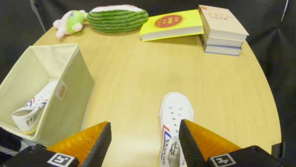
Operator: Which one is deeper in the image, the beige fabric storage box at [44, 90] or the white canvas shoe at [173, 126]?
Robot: beige fabric storage box
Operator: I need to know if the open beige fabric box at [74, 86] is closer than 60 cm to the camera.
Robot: yes
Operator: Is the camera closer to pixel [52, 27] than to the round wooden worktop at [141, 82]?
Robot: no
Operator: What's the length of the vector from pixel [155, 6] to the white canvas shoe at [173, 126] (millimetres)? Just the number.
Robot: 713
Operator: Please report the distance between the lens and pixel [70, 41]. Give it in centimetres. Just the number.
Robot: 61.5
